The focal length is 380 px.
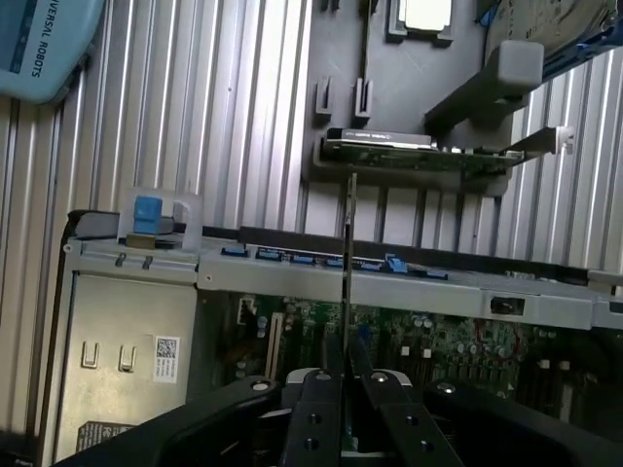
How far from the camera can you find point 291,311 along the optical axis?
36.1cm

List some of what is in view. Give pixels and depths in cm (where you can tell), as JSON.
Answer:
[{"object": "CPU", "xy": [424, 13]}, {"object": "taller green expansion card", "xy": [419, 156], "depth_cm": 31.1}]

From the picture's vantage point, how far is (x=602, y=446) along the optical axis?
0.075m

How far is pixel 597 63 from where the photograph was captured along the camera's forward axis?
1.288ft

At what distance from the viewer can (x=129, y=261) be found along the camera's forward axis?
8.07 inches

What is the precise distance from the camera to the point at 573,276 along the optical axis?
1.142ft

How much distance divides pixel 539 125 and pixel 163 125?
14.83 inches

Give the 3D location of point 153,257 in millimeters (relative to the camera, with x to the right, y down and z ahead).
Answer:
(-85, 10, 207)

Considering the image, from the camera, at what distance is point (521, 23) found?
0.312 m

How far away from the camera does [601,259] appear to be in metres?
0.396

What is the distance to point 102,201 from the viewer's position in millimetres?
361

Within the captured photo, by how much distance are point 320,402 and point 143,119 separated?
13.74 inches

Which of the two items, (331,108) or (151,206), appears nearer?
(151,206)

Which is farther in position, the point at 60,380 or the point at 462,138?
the point at 462,138

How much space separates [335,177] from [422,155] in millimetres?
91

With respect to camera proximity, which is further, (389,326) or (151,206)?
(389,326)

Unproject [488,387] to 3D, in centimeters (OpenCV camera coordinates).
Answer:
(17.4, 14.7, 37.3)
